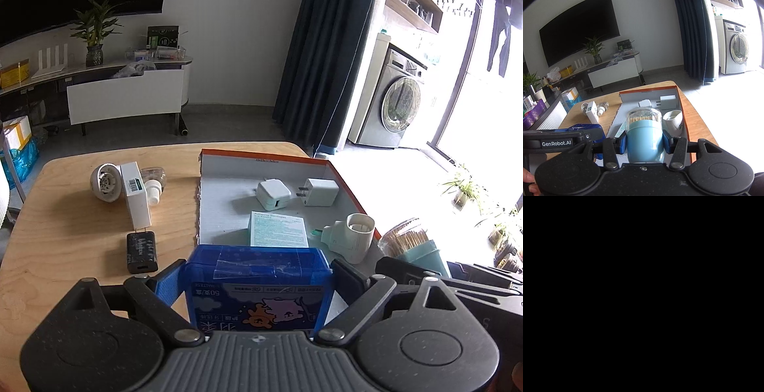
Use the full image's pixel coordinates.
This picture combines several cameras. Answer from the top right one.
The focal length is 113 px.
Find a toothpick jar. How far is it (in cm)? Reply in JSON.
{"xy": [644, 132], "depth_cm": 10.7}
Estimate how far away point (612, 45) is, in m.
1.418
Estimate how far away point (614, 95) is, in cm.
54.9
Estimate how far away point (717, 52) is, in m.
1.025
